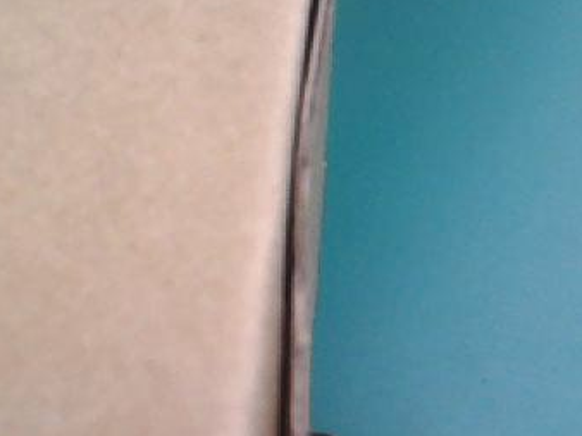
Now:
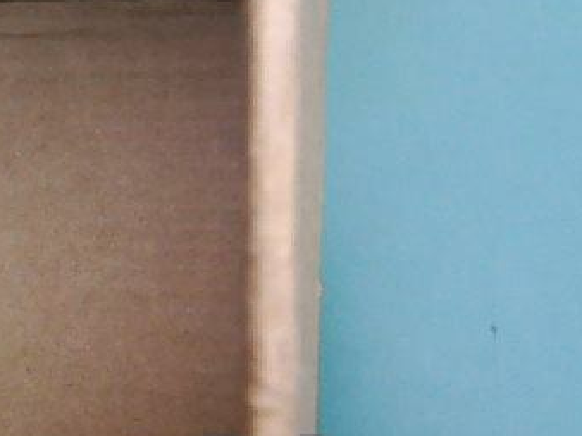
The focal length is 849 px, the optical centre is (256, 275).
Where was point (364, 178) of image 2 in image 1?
out of view
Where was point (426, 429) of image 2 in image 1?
out of view
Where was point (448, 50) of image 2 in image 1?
out of view
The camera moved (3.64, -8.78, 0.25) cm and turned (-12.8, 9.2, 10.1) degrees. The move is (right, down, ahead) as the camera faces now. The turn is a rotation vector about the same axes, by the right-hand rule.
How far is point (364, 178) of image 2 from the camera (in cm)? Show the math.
Same point in image 1: out of view, so can't triangulate
Depth ≈ 28.2 cm
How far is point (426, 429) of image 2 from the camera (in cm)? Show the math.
Same point in image 1: out of view, so can't triangulate
Depth ≈ 26.5 cm
